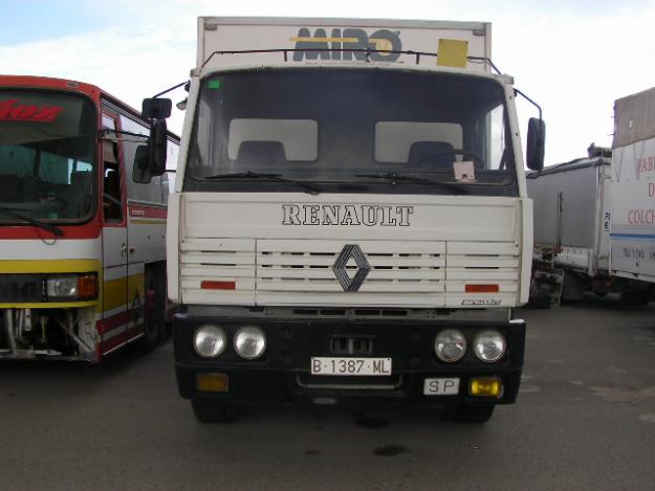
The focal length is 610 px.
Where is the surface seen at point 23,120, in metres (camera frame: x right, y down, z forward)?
(-2.72, -1.11, 5.49)

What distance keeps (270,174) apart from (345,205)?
54 centimetres

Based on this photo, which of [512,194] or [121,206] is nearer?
[512,194]

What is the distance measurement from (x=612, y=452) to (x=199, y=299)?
3087 mm

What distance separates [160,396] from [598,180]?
30.5 feet

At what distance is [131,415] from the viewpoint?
16.6 feet

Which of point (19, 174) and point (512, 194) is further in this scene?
point (19, 174)

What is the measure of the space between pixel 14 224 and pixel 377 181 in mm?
3315

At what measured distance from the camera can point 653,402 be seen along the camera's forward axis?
571 centimetres

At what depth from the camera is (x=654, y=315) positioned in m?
11.8

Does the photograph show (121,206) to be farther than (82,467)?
Yes

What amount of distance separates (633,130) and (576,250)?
10.5 ft

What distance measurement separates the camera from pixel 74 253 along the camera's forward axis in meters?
5.35

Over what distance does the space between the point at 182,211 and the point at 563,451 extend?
3116 mm

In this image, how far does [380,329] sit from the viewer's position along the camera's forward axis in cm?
378

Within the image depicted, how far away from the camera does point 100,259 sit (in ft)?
18.3

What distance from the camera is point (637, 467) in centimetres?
409

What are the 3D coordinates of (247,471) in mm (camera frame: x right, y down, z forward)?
(-512, 1456, 3953)

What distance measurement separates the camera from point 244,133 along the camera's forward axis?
13.6ft

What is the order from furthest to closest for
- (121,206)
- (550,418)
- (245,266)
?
(121,206) → (550,418) → (245,266)

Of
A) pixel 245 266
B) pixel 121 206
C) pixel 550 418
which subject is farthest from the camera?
pixel 121 206

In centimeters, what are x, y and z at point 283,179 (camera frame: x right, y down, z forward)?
(-28, -42, 388)

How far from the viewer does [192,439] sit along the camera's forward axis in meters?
4.50
